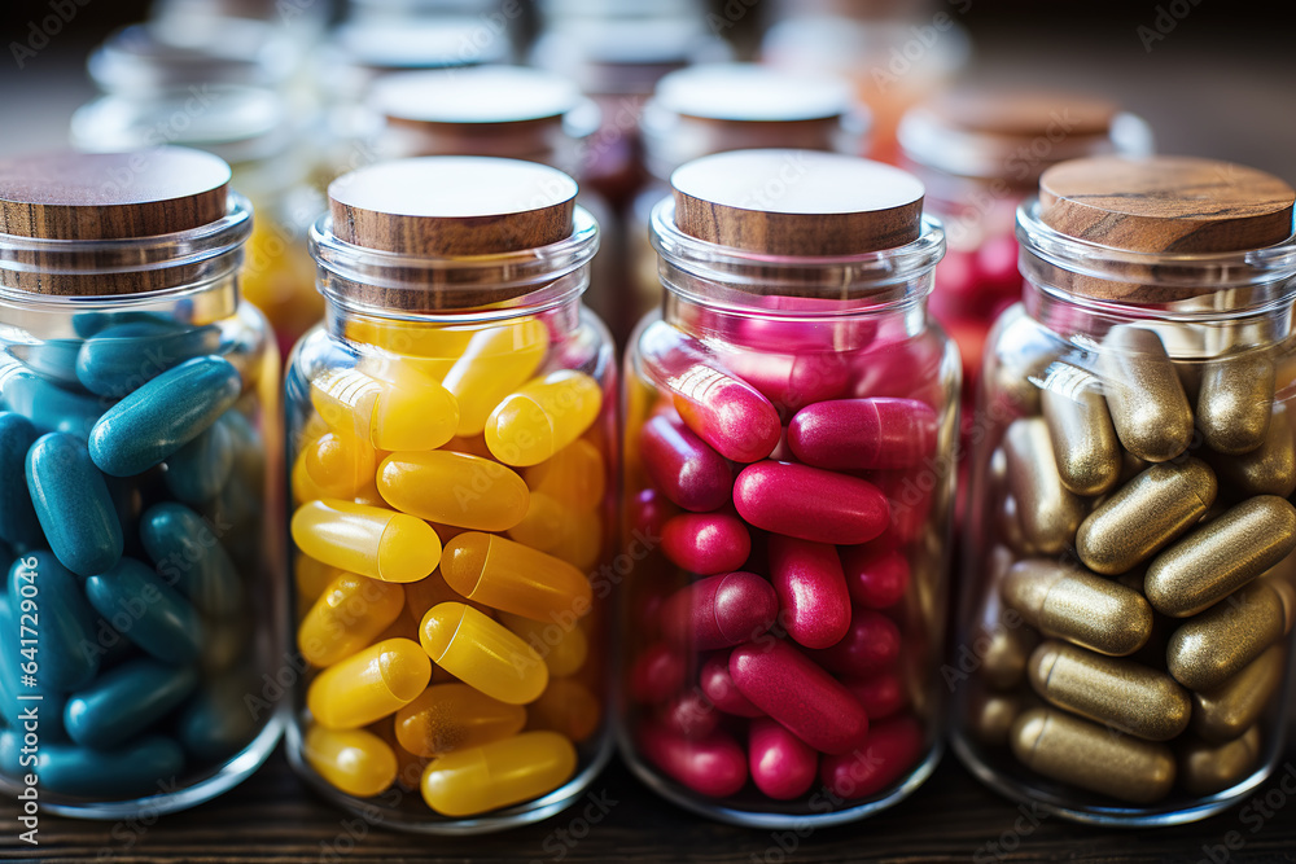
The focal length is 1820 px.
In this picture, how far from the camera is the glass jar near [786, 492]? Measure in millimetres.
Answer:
roughly 224 mm
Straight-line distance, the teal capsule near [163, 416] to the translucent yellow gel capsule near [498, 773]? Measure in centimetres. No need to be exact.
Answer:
roughly 6 cm
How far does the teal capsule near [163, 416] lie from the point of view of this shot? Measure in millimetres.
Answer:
roughly 227 mm
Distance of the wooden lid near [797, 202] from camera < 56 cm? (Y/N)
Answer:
Y
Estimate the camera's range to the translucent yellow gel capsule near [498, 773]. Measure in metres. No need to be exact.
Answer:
roughly 0.23 m
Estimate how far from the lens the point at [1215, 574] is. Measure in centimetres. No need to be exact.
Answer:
roughly 23 cm
